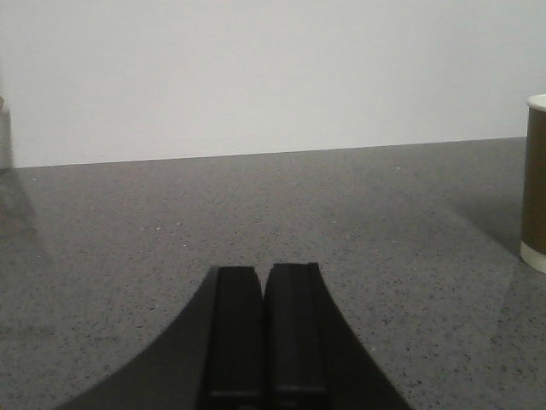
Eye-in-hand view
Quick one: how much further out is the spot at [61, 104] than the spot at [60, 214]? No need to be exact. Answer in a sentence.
The additional distance from the camera to the spot at [61, 104], beyond the spot at [60, 214], is 7 inches.
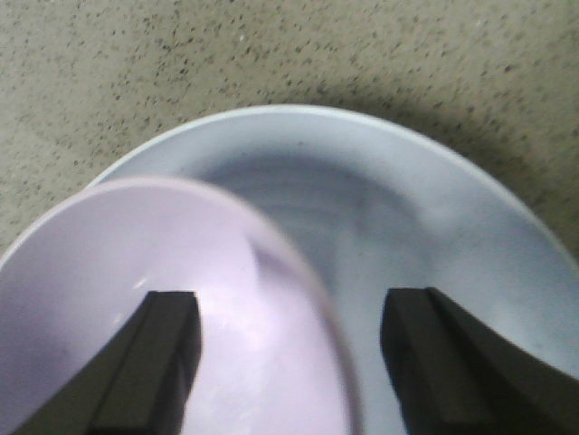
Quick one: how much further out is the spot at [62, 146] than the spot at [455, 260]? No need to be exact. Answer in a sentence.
The additional distance from the camera to the spot at [62, 146], beyond the spot at [455, 260], is 3 inches.
